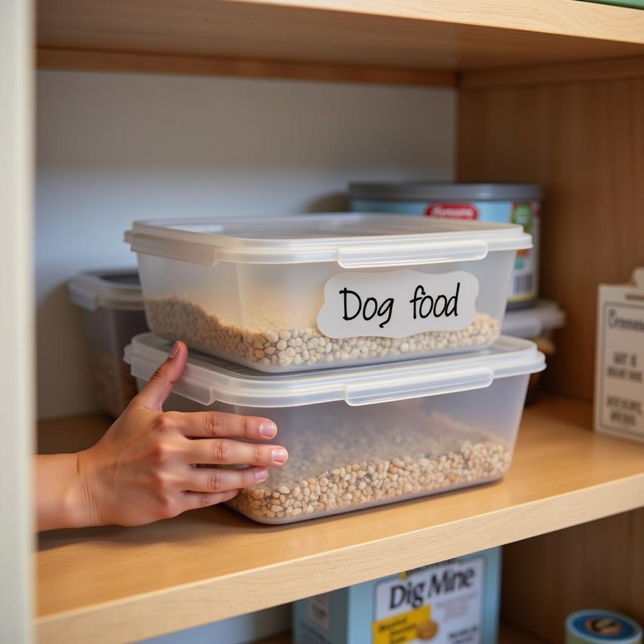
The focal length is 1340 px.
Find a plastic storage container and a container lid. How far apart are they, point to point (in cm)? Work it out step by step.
Plastic storage container: at (364, 424), depth ≈ 98.2 cm
Container lid: at (334, 381), depth ≈ 95.1 cm
Gap across the image ≈ 3.9 cm
Depth gap = 98.2 − 95.1 = 3.1 cm
Total distance = √(gap across the image² + depth gap²) = √(3.9² + 3.1²) = 5.0 cm
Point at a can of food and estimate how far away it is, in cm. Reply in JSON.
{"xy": [465, 210], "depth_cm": 120.4}
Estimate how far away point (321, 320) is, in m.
0.938
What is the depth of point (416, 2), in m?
0.906
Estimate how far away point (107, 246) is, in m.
1.215
